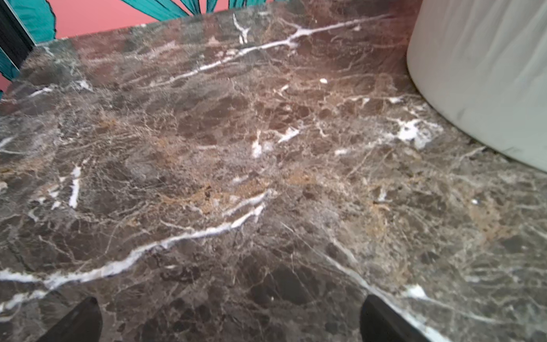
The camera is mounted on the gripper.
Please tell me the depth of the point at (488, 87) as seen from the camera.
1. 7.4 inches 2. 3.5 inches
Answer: 1
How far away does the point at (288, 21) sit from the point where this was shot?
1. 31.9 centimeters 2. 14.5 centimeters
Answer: 1
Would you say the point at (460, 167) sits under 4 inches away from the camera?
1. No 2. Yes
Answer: 1
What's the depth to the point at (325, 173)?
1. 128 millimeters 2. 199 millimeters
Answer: 2
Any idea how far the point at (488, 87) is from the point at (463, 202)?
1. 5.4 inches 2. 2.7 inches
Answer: 2
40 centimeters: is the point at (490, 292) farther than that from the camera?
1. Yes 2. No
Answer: 2
